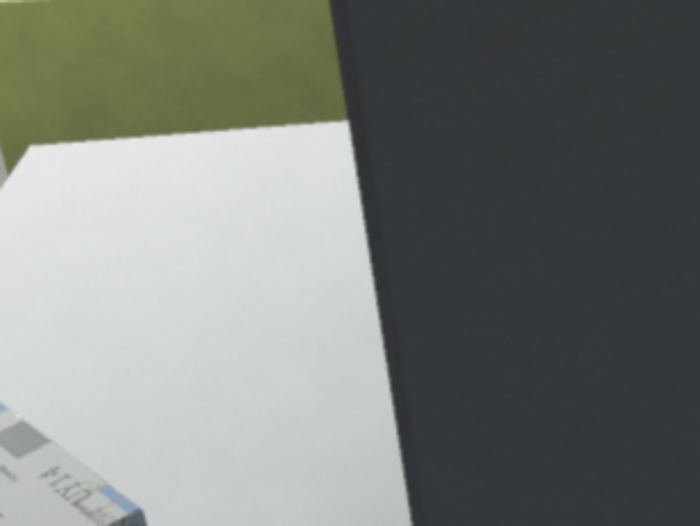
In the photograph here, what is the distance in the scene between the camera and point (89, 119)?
223.7 cm

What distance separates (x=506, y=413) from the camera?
302 millimetres

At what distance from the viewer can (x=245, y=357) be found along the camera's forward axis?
94.9 centimetres

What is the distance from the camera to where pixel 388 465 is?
0.821 meters

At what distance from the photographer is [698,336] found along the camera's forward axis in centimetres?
29.3
